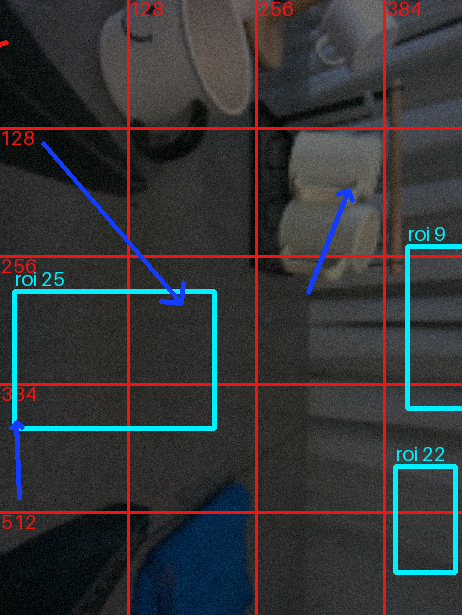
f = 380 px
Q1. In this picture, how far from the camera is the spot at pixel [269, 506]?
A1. About 57.6 cm from the camera.

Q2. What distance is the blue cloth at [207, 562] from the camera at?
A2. The blue cloth at [207, 562] sits about 38.8 cm away.

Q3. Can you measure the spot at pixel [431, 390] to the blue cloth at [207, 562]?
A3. roughly 47.1 cm

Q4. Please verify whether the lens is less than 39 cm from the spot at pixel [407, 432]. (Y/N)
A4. N.

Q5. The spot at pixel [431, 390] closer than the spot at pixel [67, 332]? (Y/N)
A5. N.

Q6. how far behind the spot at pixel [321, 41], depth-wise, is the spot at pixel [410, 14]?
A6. Close to 13.3 cm.

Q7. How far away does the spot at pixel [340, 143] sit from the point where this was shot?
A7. It's roughly 44.1 cm from the lens.

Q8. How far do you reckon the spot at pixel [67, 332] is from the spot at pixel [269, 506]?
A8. Somewhere around 45.6 cm.

